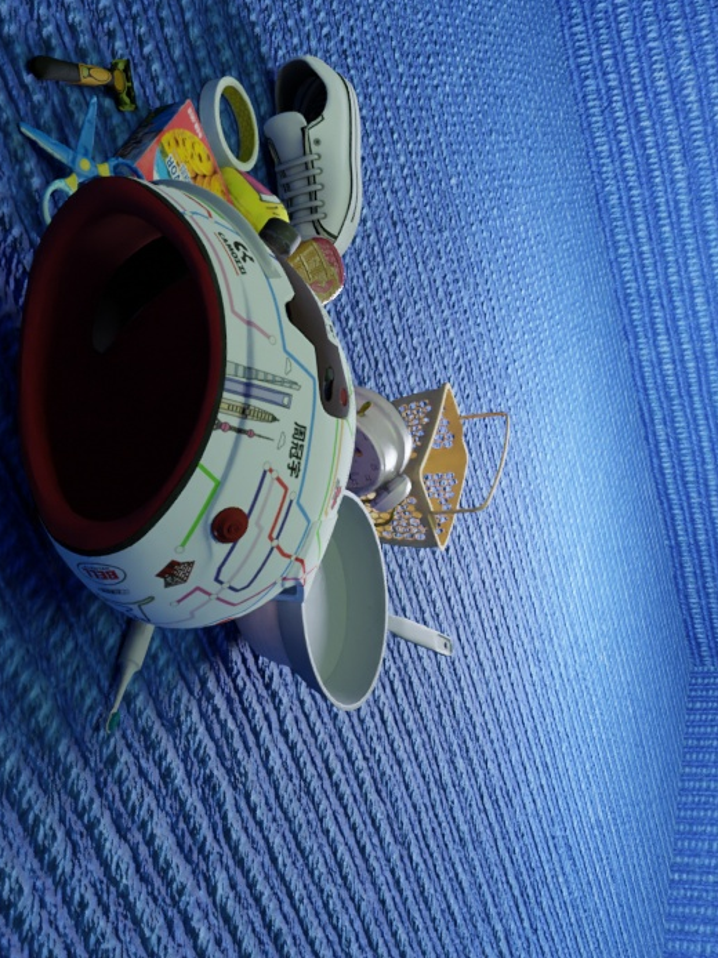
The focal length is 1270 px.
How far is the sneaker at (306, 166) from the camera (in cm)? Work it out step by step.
Edges: (308, 56), (311, 238)
Actual size across the line of sight ≈ 19.5 cm
Apparent size = √((311 - 308)² + (238 - 56)²) = 182 px
Distance = focal length · actual size / apparent size = 1270 · 19.5 / 182 = 136.1 cm
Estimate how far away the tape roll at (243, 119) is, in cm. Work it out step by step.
Edges: (216, 79), (247, 171)
Actual size across the line of sight ≈ 9.7 cm
Apparent size = √((247 - 216)² + (171 - 79)²) = 97 px
Distance = focal length · actual size / apparent size = 1270 · 9.7 / 97 = 127.0 cm
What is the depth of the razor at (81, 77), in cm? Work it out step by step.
Edges: (29, 73), (131, 77)
Actual size across the line of sight ≈ 8.4 cm
Apparent size = √((131 - 29)² + (77 - 73)²) = 102 px
Distance = focal length · actual size / apparent size = 1270 · 8.4 / 102 = 104.6 cm
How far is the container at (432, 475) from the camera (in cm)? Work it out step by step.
Edges: (442, 384), (442, 549)
Actual size across the line of sight ≈ 19.7 cm
Apparent size = 549 - 384 = 165 px
Distance = focal length · actual size / apparent size = 1270 · 19.7 / 165 = 151.6 cm
